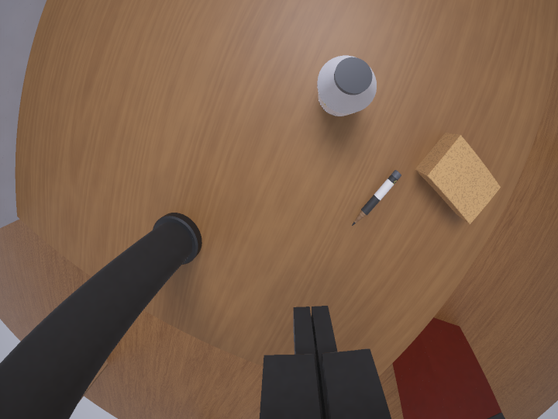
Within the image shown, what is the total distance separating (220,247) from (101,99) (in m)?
0.35

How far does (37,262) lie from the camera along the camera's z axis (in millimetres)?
1723

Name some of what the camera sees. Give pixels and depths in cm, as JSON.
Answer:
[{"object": "marker", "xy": [378, 195], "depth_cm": 35.9}, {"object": "box", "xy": [459, 176], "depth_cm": 29.6}, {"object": "bottle", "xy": [349, 82], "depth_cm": 18.9}]

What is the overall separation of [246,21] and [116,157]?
316 mm

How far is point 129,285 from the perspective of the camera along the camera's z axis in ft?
0.84

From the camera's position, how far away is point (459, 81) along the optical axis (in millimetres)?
298

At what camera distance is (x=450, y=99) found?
0.31m

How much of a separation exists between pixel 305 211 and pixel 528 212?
1.47 meters

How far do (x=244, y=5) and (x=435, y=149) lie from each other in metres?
0.34

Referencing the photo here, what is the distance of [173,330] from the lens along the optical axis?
160.5cm

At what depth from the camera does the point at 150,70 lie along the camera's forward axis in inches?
14.08

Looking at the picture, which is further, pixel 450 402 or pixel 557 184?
pixel 557 184

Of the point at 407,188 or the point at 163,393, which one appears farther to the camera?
the point at 163,393

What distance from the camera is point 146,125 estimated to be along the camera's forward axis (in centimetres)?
38.7

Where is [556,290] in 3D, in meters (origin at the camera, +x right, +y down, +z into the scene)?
(1.967, 0.575, 1.111)

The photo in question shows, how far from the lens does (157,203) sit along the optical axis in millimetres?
428

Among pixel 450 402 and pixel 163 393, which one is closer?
pixel 450 402

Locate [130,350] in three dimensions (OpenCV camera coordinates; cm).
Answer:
(-124.7, 118.2, 180.5)
